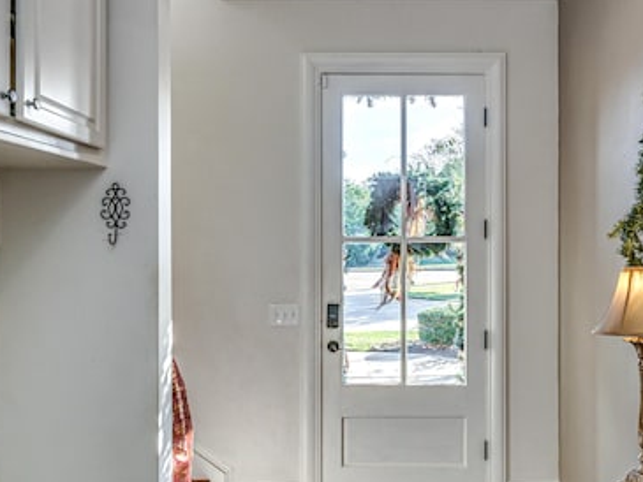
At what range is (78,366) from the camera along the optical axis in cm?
212

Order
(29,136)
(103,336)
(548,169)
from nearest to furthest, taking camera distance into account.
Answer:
(29,136)
(103,336)
(548,169)

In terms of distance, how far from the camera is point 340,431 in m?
3.21

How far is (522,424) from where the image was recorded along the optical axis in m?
3.11

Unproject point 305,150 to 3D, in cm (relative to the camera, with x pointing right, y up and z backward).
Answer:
(-7, 44, -320)

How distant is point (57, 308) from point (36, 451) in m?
0.45

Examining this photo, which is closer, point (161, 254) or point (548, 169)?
point (161, 254)

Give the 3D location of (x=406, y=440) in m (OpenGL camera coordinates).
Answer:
(0.42, -0.99, -3.18)

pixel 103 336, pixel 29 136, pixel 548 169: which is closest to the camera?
pixel 29 136

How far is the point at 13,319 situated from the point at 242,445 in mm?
1462

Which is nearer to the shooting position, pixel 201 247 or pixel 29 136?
pixel 29 136

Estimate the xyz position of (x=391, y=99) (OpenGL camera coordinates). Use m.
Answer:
(0.35, 0.70, -3.20)

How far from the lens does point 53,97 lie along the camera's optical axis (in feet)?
5.78

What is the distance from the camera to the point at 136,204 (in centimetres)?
212

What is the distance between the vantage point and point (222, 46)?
3262 mm

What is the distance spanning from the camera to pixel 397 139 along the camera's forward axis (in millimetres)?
3186

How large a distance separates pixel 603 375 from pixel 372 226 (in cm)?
130

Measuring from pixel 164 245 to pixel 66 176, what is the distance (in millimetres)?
360

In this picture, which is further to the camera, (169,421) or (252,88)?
(252,88)

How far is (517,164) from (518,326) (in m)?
0.80

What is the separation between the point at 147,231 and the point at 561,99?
2.05 meters

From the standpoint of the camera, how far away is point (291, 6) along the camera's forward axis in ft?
10.5

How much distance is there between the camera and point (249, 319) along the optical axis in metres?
3.26
